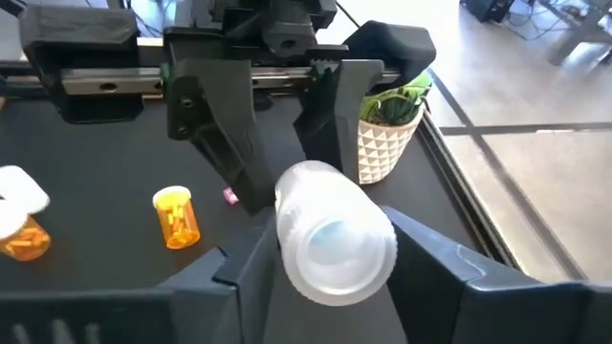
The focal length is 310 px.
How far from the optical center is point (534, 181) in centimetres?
183.8

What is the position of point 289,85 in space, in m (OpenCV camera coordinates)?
(-0.008, -0.045, 0.164)

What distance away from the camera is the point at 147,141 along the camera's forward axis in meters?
0.49

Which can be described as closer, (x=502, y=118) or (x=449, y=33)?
(x=502, y=118)

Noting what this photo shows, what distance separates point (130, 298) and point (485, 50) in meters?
3.40

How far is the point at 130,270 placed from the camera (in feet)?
1.20

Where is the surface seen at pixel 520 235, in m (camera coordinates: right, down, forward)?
(1.108, 0.326, 1.576)

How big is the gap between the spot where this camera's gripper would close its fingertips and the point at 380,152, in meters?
0.34

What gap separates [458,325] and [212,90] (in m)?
0.10

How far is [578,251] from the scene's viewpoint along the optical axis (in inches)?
61.53

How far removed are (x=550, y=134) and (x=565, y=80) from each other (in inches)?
35.08

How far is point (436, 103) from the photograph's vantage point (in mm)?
2179

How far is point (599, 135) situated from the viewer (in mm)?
2222

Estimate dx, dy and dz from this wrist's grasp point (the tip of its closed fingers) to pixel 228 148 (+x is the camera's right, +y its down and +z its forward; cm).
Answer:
(-4.4, -2.9, 3.0)

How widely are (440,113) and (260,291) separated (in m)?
2.29

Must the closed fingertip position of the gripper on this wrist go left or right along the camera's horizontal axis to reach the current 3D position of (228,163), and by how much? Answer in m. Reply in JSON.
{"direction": "left", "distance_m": 0.045}

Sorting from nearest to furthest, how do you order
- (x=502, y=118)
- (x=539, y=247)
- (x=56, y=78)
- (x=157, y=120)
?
1. (x=56, y=78)
2. (x=157, y=120)
3. (x=539, y=247)
4. (x=502, y=118)

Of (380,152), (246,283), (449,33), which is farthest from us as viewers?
(449,33)

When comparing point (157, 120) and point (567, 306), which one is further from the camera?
point (157, 120)

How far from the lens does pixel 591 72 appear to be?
2794 millimetres

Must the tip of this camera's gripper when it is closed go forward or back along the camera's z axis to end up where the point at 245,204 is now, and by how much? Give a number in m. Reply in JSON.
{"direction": "forward", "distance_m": 0.027}

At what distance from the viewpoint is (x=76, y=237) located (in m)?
0.38

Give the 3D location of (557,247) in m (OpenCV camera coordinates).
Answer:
(1.289, 0.387, 1.562)

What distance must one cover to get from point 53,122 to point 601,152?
9.545 feet

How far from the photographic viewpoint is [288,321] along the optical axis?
354 millimetres

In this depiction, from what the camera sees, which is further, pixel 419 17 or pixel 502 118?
pixel 419 17

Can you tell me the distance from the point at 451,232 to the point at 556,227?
164.5 cm
